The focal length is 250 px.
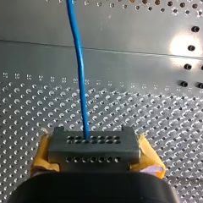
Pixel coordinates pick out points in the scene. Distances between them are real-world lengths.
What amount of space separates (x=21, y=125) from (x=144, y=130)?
22.4cm

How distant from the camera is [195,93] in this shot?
0.46 metres

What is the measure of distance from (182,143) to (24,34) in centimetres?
33.9

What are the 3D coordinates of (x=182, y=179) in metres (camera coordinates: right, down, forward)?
(0.158, 0.153, 0.504)

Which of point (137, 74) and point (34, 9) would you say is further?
point (137, 74)

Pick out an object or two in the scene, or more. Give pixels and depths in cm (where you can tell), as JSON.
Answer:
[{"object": "grey perforated block", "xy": [111, 160]}, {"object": "smooth metal strip", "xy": [36, 51], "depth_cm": 42.1}]

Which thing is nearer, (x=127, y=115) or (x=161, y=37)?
(x=161, y=37)

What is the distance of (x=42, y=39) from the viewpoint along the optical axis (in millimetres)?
416

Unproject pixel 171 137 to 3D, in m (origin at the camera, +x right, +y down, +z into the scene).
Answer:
(0.129, 0.067, 0.477)

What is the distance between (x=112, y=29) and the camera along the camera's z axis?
418 millimetres

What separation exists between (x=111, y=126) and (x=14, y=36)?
22.6 cm

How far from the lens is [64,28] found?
16.27 inches

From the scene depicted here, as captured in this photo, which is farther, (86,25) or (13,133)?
(13,133)

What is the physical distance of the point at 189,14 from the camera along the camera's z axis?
41.9 cm

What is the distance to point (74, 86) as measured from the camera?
44.0cm

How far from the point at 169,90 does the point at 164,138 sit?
0.09 meters

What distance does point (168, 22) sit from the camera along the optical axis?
1.378ft

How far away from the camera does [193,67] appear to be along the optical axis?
1.453 ft
